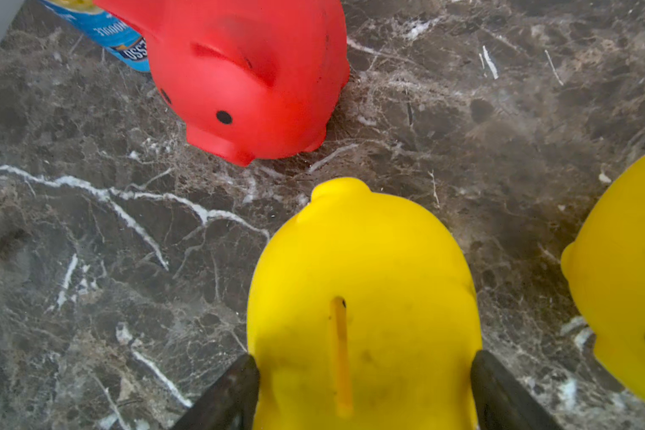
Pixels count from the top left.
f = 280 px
| forward gap from the fingertips along the gripper's axis to the red piggy bank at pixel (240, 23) (millimetres) | 74 |
| up/down move to align with the red piggy bank (tool frame) (millimetres) | up by 99 |
| lateral correction for the red piggy bank | left |
